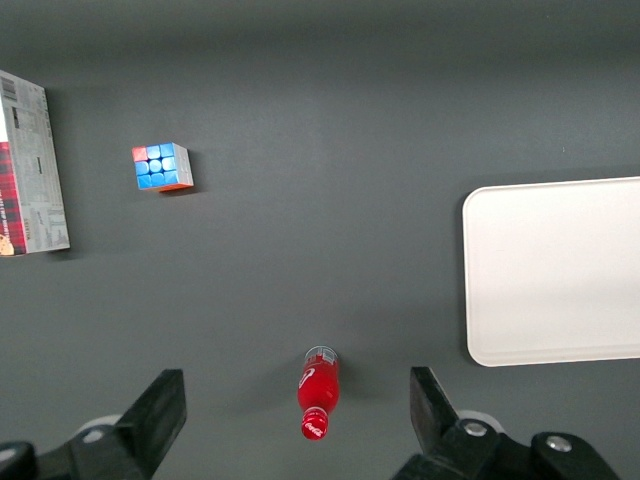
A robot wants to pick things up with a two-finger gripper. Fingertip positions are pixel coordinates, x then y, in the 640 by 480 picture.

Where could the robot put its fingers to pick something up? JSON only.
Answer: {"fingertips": [[292, 398], [344, 422]]}

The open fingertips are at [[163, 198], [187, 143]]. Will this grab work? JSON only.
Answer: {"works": true}

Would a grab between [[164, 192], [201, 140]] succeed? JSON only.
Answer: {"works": false, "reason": "finger_hits_object"}

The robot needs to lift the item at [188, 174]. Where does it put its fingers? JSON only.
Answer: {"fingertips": [[159, 137], [168, 201]]}

